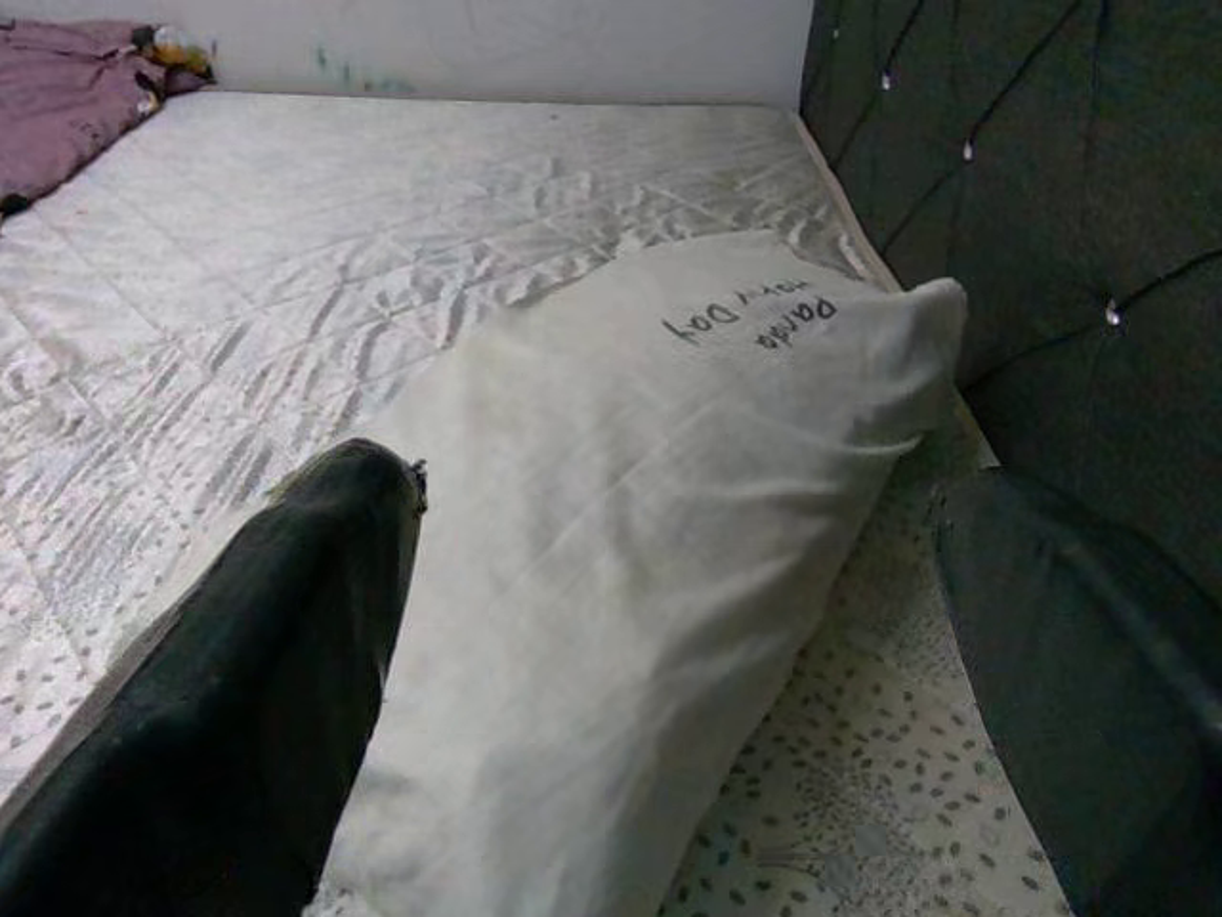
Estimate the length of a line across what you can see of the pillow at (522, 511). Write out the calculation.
Real size ≈ 28.6 cm
Edge pixels: (375, 424), (789, 668)
Size in pixels = √((789 - 375)² + (668 - 424)²) = 481 px
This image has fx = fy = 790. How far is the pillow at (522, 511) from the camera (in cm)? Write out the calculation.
Distance from the camera = focal length × real size / size in pixels = 790 × 28.6 / 481 = 47.0 cm
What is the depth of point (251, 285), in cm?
89.8
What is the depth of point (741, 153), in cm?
122.9
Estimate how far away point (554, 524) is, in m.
0.405
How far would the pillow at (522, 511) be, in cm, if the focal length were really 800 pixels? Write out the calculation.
Distance from the camera = focal length × real size / size in pixels = 800 × 28.6 / 481 = 47.6 cm
